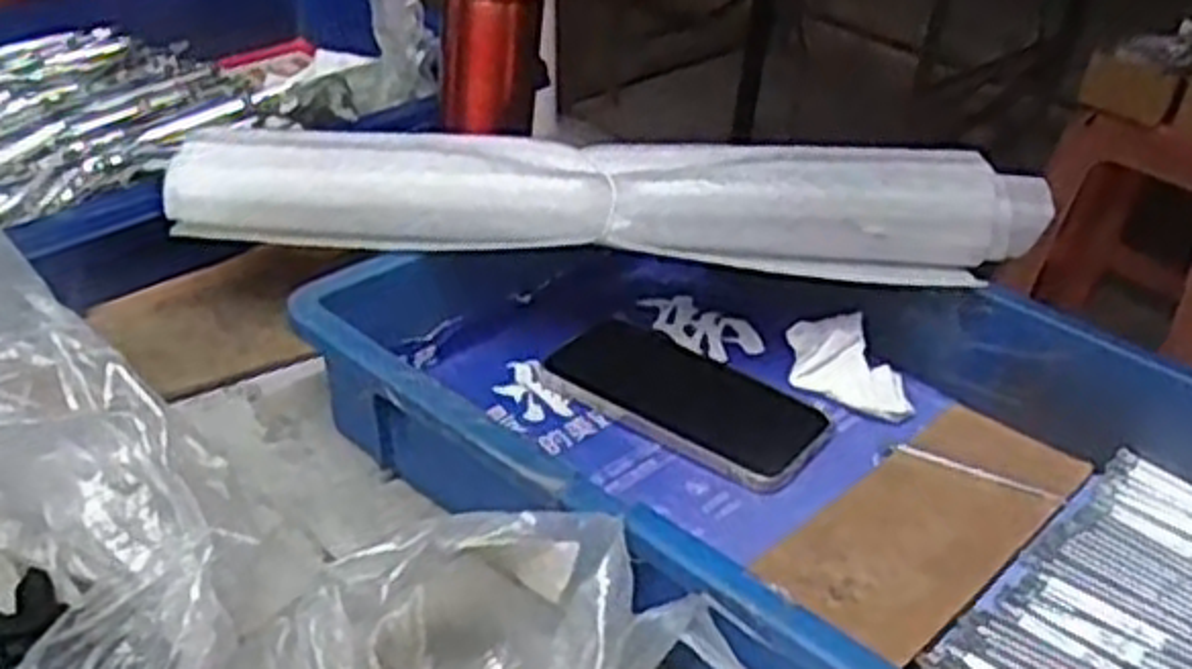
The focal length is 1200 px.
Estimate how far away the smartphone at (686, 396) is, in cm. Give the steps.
Edges: (568, 341), (809, 461)
True size across the view ~ 14.2 cm
Size in pixels = sqrt((809 - 568)**2 + (461 - 341)**2) = 269 px
Distance = focal length * true size / size in pixels = 1200 * 14.2 / 269 = 63.3 cm
